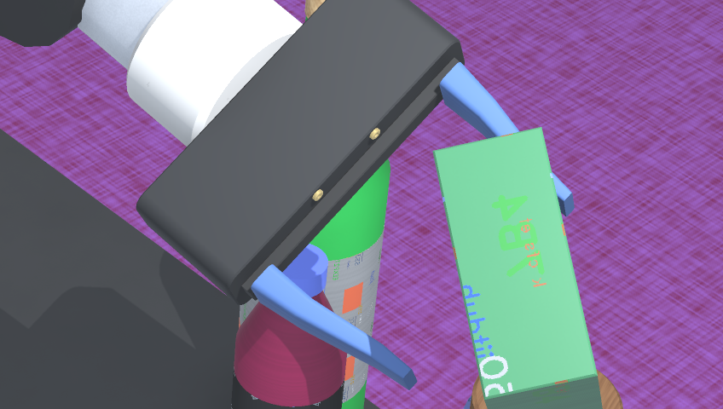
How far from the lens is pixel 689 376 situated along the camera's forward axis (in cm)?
259.9

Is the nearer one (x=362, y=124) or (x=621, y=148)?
(x=362, y=124)

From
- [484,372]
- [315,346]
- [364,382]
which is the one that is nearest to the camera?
[484,372]

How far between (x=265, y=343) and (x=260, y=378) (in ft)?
0.064

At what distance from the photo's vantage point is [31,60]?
9.767 feet

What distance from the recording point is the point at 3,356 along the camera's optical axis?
137.2 cm

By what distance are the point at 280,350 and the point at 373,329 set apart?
1437 mm

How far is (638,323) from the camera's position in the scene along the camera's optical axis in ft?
8.740

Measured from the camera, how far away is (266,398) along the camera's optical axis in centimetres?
119.7

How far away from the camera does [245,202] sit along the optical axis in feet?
3.009

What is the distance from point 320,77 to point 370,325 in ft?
1.249

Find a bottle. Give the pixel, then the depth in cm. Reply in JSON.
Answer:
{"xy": [288, 352], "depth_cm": 118.3}

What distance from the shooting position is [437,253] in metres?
2.734

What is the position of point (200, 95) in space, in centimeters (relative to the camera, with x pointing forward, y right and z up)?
(92.1, -6.4, 4.4)

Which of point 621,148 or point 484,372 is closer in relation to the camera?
point 484,372

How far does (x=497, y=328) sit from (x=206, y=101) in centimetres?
17.5

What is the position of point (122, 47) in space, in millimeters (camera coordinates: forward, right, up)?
(949, -99, 65)

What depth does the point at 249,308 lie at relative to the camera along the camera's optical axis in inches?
50.22
